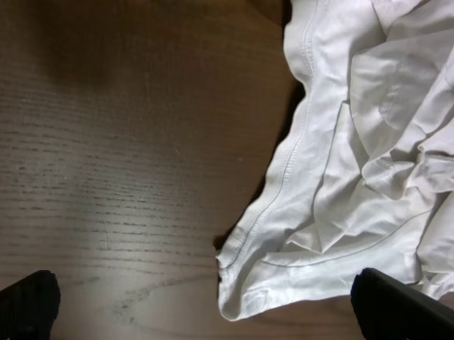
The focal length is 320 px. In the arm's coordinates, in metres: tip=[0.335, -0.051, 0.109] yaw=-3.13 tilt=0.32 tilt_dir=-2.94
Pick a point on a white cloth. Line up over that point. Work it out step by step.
White cloth: pixel (397, 59)
Spot straight below the gripper: (146, 158)
Error right in the image ≈ 0.149 m
Error up in the image ≈ 0.060 m
Image right, in the arm's axes = (cos(yaw), sin(yaw)) = (cos(-3.13), sin(-3.13)) = (-1.000, -0.012)
Image up, in the arm's axes = (-sin(yaw), cos(yaw)) = (0.012, -1.000)
Move = error right × image right + error up × image up = 0.149 × (-1.000, -0.012) + 0.060 × (0.012, -1.000) = (-0.148, -0.062) m
Target = tip + move = (0.335, -0.051) + (-0.148, -0.062) = (0.187, -0.113) m
Distance to move = √((-0.148)² + (-0.062)²) = 0.160 m
Already lined up (within 0.02 m)? 0.160 ≥ 0.02, so no
